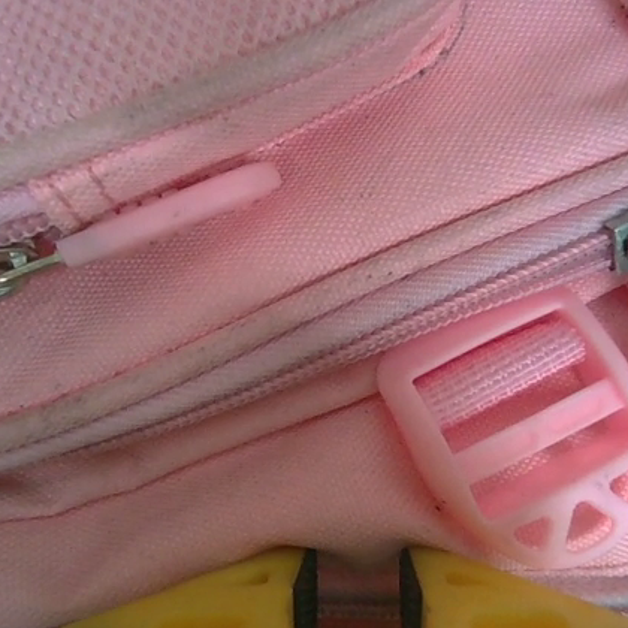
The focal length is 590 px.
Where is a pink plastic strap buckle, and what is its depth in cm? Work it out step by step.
Position in the image: (571, 498)
Edge pixels: (474, 317), (593, 556)
Apparent size = √((593 − 474)² + (556 − 317)²) = 267 px
Actual size ≈ 3.9 cm
Depth = focal length × actual size / apparent size = 590 × 3.9 / 267 = 8.6 cm
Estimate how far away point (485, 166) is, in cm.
8.3
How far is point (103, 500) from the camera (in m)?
0.09
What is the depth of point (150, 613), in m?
0.07
